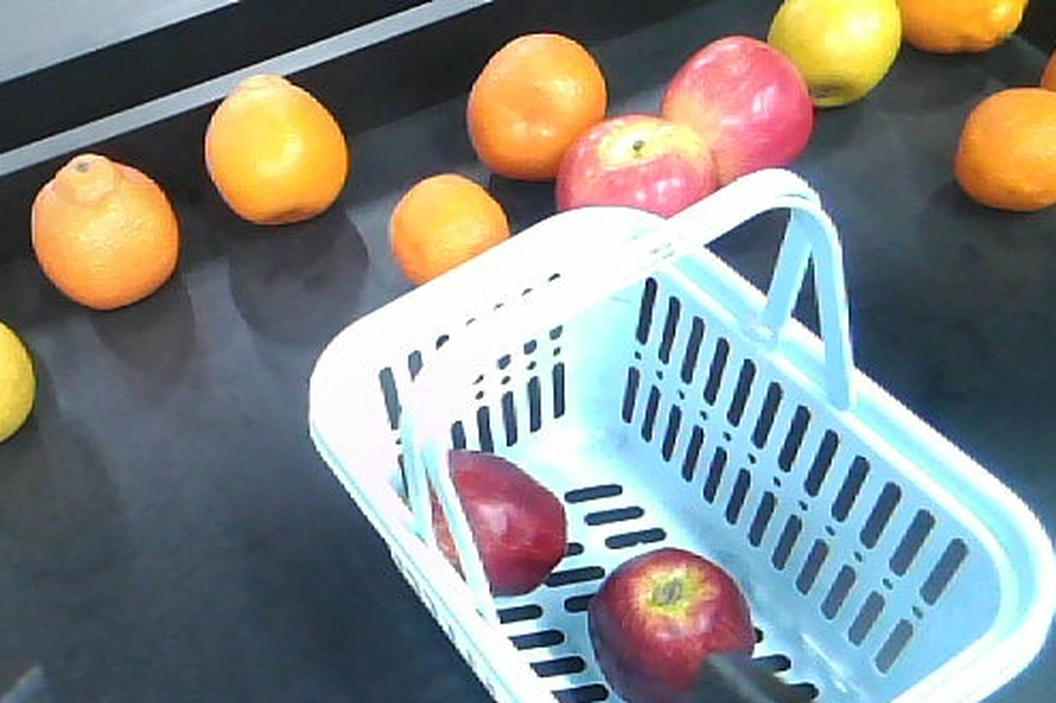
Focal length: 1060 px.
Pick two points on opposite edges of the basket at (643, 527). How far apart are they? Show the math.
True size ≈ 19.7 cm
Opposite edges: (460, 652), (865, 377)
Size in the image = sqrt((865 - 460)^2 + (652 - 377)^2) = 490 px
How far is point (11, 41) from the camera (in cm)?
93.3
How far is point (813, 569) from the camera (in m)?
0.537
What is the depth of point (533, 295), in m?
0.357
